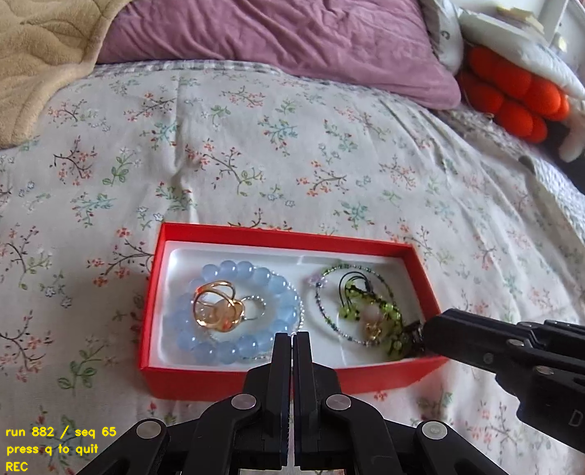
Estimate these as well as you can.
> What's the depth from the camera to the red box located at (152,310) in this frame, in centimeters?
approx. 14.5 centimeters
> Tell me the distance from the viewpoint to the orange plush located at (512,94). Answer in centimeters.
approx. 61.1 centimeters
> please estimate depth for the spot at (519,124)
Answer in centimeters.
approx. 64.1 centimeters
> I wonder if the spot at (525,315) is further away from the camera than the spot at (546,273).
no
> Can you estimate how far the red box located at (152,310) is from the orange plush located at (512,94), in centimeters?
approx. 95.8 centimeters
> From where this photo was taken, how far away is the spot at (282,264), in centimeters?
approx. 19.8 centimeters
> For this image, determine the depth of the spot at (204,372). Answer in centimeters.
approx. 11.8 centimeters
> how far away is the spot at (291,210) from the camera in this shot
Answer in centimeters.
approx. 28.4 centimeters
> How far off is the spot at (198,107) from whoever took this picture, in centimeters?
approx. 30.9 centimeters
